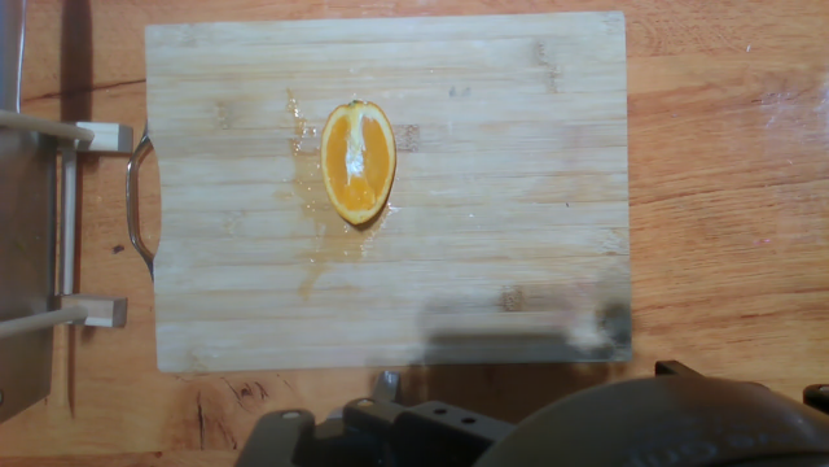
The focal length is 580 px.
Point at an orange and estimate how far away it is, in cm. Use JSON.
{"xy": [358, 155], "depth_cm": 37.4}
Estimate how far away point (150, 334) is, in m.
0.428
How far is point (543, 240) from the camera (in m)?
0.409
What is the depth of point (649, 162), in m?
0.419
